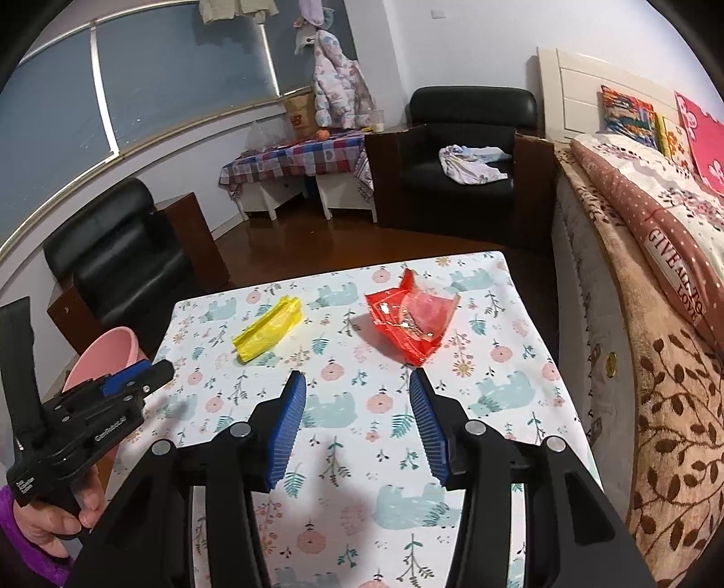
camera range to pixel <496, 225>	45.4 in
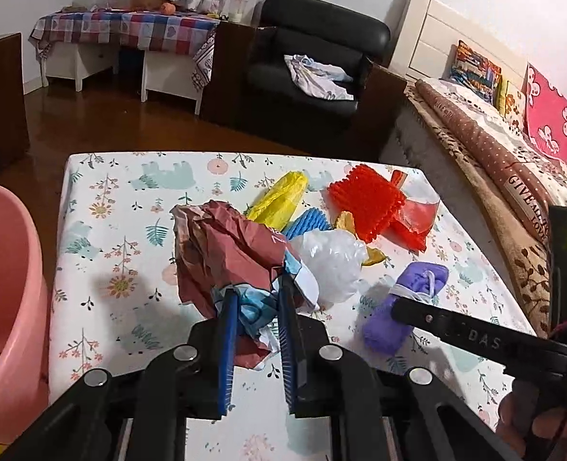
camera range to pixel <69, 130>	43.5 in
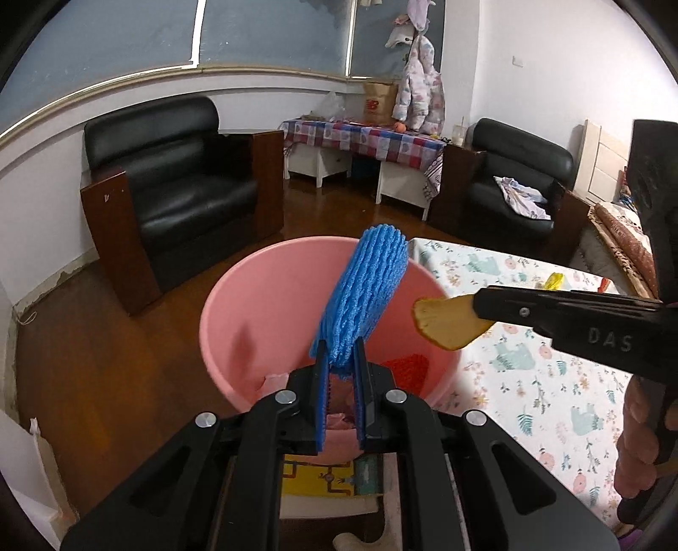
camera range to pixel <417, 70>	51.9 in
